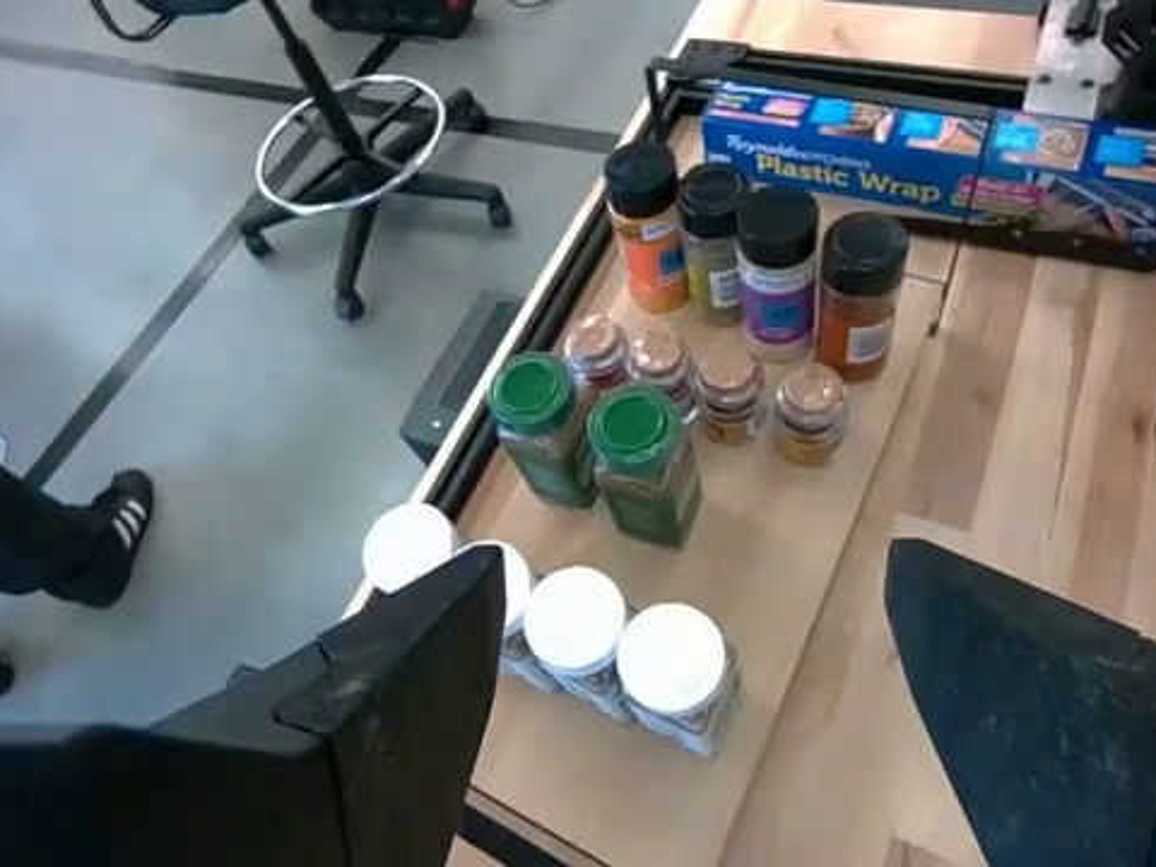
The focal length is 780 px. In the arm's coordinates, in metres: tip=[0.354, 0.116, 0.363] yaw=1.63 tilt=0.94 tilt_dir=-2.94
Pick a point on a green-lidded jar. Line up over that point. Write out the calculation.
Green-lidded jar: at (646, 458)
Spot straight below the gripper: (775, 846)
Offset right in the picture: about -0.039 m
Offset up in the picture: about 0.150 m
Picture right, in the arm's axes = (cos(yaw), sin(yaw)) = (cos(1.63), sin(1.63)) = (-0.059, 0.998)
Picture up, in the arm's axes = (-sin(yaw), cos(yaw)) = (-0.998, -0.059)
Move = offset right * picture right + offset up * picture up = -0.039 * (-0.059, 0.998) + 0.150 * (-0.998, -0.059) = (-0.147, -0.048) m
Target = tip + move = (0.354, 0.116) + (-0.147, -0.048) = (0.207, 0.068) m
Distance to move = sqrt((-0.147)^2 + (-0.048)^2) = 0.155 m
Already lined up (within 0.02 m)? 0.155 >= 0.02, so no
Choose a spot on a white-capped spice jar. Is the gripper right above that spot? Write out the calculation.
White-capped spice jar: at (576, 610)
Spot straight below the gripper: (775, 846)
Offset right in the picture: about -0.071 m
Offset up in the picture: about 0.078 m
Picture right, in the arm's axes = (cos(yaw), sin(yaw)) = (cos(1.63), sin(1.63)) = (-0.059, 0.998)
Picture up, in the arm's axes = (-sin(yaw), cos(yaw)) = (-0.998, -0.059)
Move = offset right * picture right + offset up * picture up = -0.071 * (-0.059, 0.998) + 0.078 * (-0.998, -0.059) = (-0.074, -0.075) m
Target = tip + move = (0.354, 0.116) + (-0.074, -0.075) = (0.280, 0.041) m
Distance to move = sqrt((-0.074)^2 + (-0.075)^2) = 0.105 m
Lined up (within 0.02 m)? 0.105 >= 0.02, so no
